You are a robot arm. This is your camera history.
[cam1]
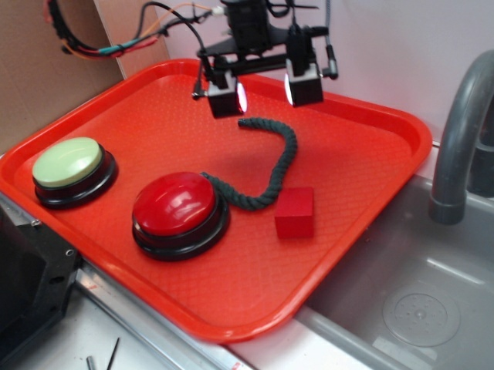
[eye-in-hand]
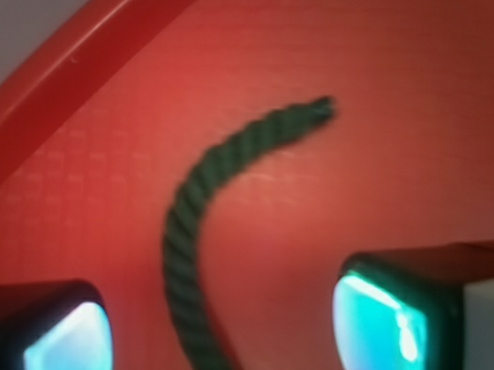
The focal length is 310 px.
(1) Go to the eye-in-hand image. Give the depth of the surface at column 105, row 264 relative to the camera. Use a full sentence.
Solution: The image puts the surface at column 105, row 264 at a depth of 0.104 m.
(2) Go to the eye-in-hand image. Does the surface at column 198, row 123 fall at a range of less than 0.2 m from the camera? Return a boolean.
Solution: True
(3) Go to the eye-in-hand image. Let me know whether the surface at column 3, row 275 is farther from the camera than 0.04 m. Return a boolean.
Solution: True
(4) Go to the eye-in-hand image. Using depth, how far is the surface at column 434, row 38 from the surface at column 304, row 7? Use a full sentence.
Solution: Going straight from the surface at column 434, row 38 to the surface at column 304, row 7 covers 0.050 m.
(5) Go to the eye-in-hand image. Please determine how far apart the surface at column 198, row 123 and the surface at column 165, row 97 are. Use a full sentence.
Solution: In the real scene, the surface at column 198, row 123 and the surface at column 165, row 97 are separated by 0.015 m, point to point.
